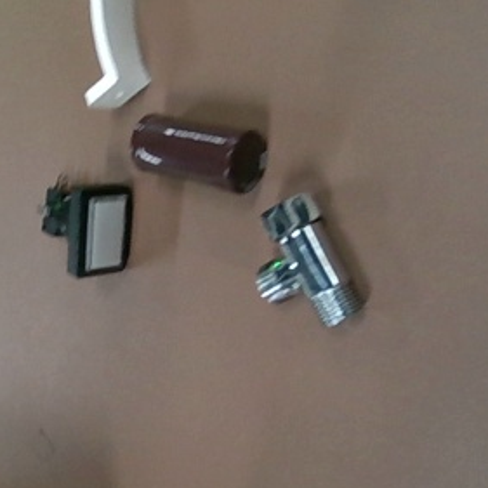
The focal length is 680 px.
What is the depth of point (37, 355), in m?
0.468
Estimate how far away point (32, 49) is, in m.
0.404
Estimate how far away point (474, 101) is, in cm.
25.0
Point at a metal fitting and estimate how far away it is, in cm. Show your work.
Position in the image: (311, 268)
Endpoints: (269, 208), (323, 323)
Apparent span = sqrt((323 - 269)**2 + (323 - 208)**2) = 127 px
Actual span ~ 5.6 cm
Depth = focal length * actual span / apparent span = 680 * 5.6 / 127 = 30.0 cm
